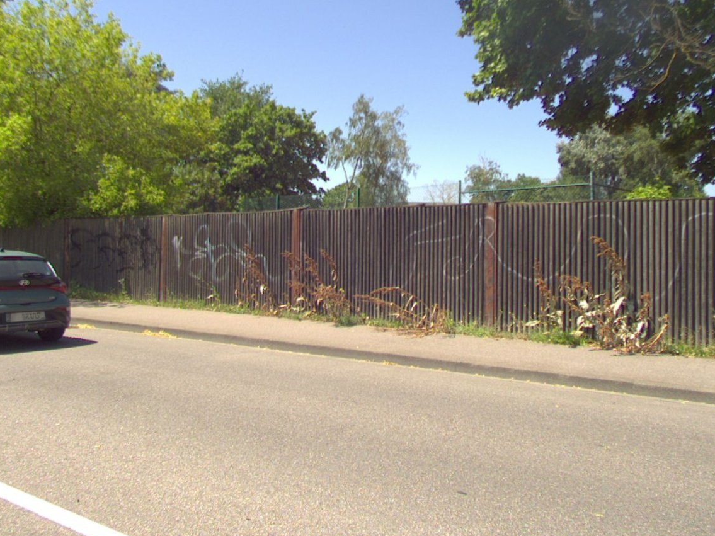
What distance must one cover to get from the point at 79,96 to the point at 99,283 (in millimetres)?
9218

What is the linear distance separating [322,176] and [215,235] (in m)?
56.7

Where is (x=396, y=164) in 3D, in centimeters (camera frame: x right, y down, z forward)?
(475, -1258, 7767)

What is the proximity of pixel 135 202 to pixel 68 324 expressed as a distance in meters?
7.14

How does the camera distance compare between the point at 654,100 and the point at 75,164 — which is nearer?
the point at 75,164

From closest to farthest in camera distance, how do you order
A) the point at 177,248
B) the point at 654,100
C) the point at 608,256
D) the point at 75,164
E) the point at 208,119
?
the point at 608,256 < the point at 177,248 < the point at 75,164 < the point at 654,100 < the point at 208,119

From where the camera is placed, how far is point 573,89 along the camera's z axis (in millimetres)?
17580

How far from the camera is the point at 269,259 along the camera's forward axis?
12774mm

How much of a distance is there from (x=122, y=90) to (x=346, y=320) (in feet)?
38.2

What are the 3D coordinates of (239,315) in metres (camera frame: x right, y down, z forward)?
(-2.39, 0.92, 12.56)

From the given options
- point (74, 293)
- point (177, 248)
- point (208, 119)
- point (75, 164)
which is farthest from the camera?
point (208, 119)

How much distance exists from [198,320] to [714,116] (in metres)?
13.0

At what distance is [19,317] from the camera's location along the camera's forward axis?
781 cm

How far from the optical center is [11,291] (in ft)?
25.9

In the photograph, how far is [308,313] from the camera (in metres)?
12.0

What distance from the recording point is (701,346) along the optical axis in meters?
8.59

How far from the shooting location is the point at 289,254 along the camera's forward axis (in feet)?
39.2

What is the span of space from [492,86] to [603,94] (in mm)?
2678

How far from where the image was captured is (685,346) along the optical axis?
8.61 meters

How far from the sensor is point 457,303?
1058 centimetres

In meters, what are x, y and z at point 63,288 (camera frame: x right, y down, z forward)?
(-4.00, 0.28, 8.37)

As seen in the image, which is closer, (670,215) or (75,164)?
(670,215)

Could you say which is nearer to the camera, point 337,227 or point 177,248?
point 337,227
